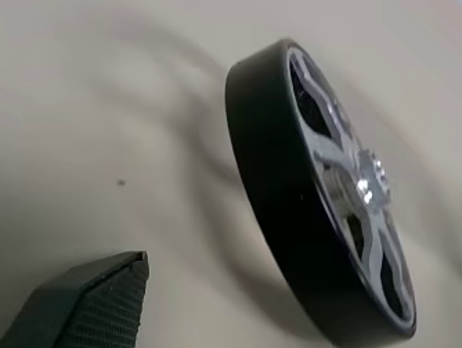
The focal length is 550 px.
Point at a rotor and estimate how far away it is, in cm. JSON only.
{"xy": [322, 203], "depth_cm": 10.2}
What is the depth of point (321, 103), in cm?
13.8
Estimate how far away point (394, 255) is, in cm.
14.7
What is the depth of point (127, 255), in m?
0.097
